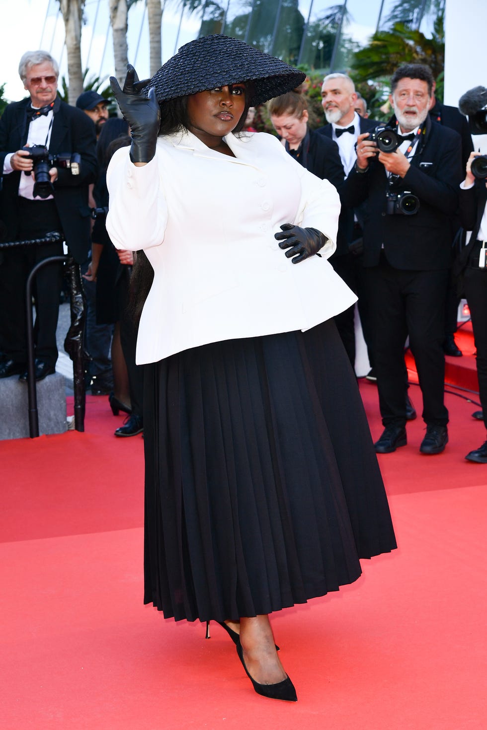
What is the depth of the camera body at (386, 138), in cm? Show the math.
Opposite edges: (375, 128), (397, 148)
Real span: about 15.4 cm
Span in pixels = sqrt((397 - 375)^2 + (148 - 128)^2) = 30 px
Focal length: about 910 px
Depth = focal length * real span / span in pixels = 910 * 15.4 / 30 = 467.1 cm
